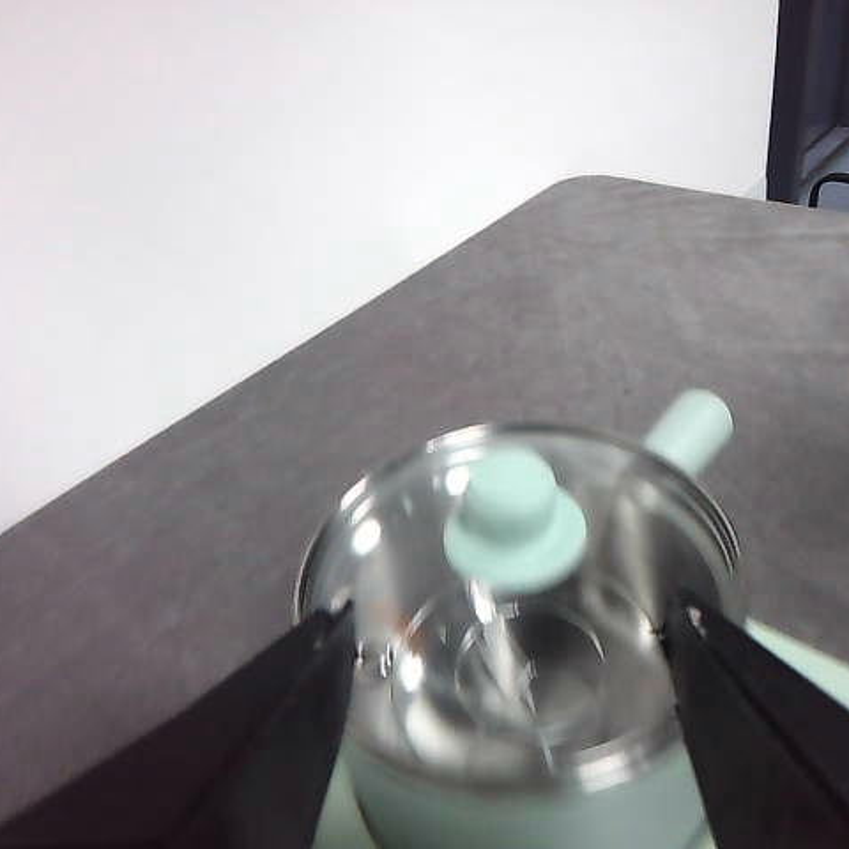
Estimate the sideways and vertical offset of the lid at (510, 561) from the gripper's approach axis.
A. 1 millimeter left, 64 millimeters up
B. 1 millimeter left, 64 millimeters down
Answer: B
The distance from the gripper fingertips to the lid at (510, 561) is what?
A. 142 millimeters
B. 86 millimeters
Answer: A
